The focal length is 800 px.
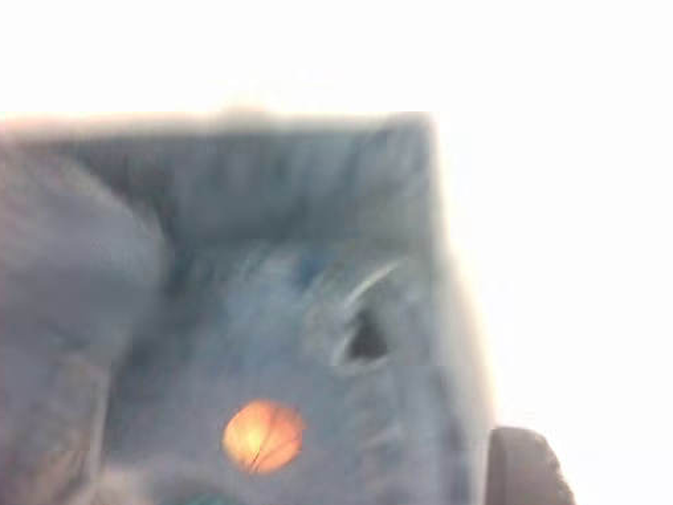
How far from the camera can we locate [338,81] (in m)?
0.306

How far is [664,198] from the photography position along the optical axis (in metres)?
0.259

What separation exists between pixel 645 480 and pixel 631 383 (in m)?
0.031

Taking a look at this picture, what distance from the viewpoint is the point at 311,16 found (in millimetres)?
303

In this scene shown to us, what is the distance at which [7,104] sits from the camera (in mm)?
372

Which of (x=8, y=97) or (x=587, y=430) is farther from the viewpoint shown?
(x=8, y=97)

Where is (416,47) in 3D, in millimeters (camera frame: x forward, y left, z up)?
(294, -29, 74)

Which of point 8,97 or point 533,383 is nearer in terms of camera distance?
point 533,383

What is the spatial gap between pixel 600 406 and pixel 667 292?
43 mm

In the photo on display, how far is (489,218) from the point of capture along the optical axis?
0.282 meters

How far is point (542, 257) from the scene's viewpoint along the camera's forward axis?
0.275 meters

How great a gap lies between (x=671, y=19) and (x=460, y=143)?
77mm

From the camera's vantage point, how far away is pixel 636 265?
0.262 m

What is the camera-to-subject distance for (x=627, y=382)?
0.263 m

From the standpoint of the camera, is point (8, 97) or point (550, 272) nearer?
point (550, 272)

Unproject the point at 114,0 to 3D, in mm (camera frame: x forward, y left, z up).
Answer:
(347, 94, 107)

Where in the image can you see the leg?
(318, 379)

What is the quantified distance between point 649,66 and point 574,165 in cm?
3.8
